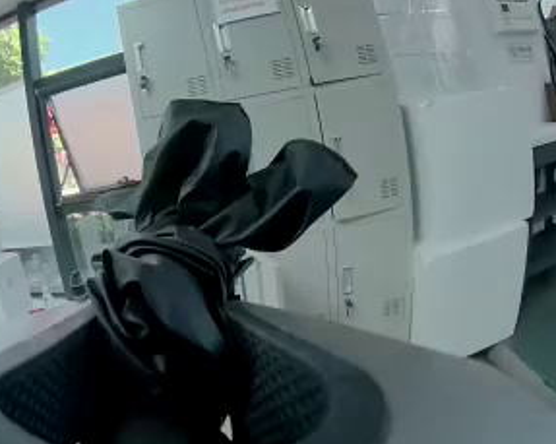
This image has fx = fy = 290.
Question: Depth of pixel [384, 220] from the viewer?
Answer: About 1131 millimetres from the camera.

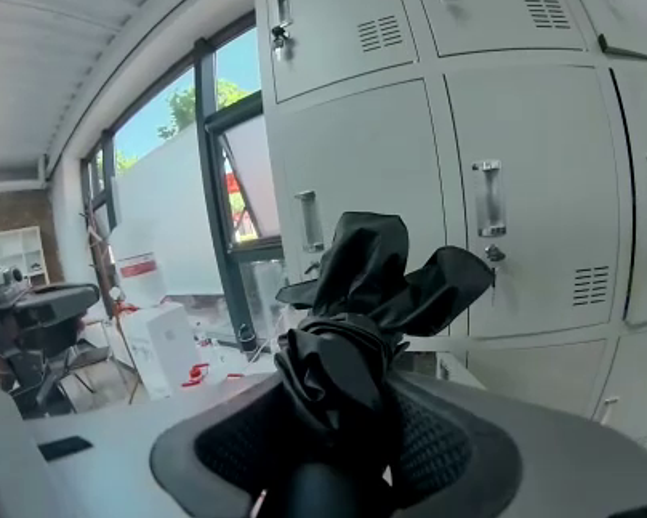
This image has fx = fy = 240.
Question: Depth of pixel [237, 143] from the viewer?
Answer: About 1469 millimetres from the camera.

